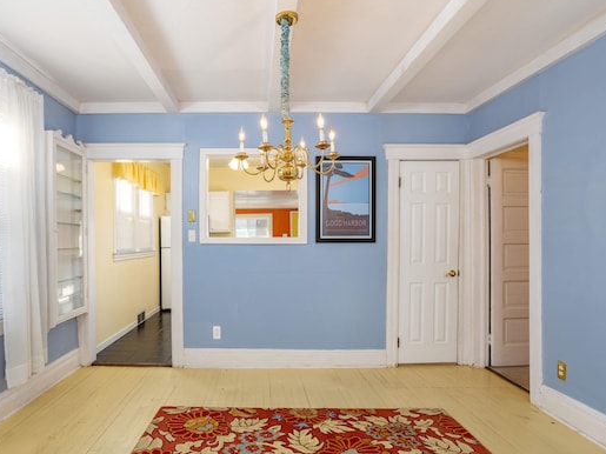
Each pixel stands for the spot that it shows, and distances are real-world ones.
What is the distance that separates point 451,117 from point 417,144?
446 millimetres

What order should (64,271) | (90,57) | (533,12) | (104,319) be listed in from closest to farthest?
(533,12)
(90,57)
(64,271)
(104,319)

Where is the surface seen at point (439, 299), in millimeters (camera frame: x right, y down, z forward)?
(1345, 717, 3519)

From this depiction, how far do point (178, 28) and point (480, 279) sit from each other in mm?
3287

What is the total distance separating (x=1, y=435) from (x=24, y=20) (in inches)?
101

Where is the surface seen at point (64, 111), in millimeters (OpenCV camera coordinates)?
(-2165, -1048, 3177)

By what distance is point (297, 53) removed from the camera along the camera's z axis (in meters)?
2.53

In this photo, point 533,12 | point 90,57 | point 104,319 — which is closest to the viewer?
point 533,12

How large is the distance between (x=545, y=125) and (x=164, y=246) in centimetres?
539

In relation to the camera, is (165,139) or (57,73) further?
(165,139)

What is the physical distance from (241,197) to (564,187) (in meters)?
3.66

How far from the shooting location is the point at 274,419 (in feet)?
7.89

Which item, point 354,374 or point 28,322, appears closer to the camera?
point 28,322

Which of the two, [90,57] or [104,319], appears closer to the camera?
[90,57]

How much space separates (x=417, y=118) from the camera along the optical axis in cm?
356

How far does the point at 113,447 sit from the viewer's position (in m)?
2.05

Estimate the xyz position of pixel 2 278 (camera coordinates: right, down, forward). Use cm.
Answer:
(-198, 34, 228)

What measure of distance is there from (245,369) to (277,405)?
2.58ft

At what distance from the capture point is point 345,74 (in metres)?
2.88

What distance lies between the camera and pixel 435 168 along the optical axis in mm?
3550

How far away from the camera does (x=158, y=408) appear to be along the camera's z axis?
8.32ft

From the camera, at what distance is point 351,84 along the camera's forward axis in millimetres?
3065

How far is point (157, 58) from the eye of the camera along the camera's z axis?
8.41 feet
